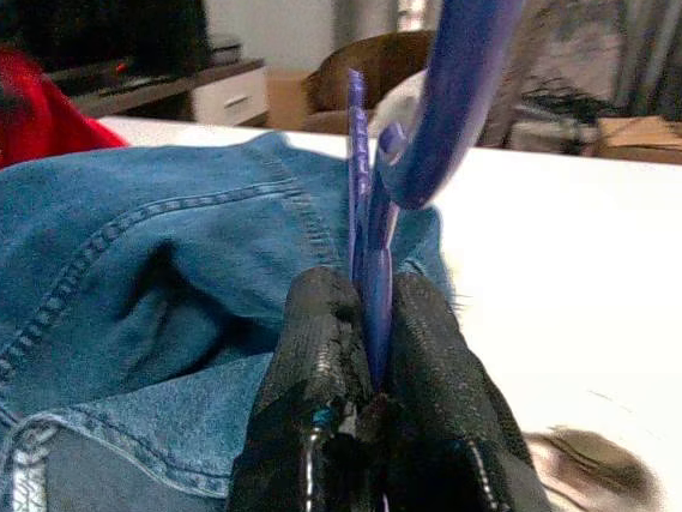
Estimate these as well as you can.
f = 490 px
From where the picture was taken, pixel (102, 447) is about 15.0 centimetres away.
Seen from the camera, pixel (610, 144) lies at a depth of 118.4 centimetres.
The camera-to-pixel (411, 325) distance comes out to 7.5 centimetres.
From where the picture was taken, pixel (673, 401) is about 25.7 centimetres away.
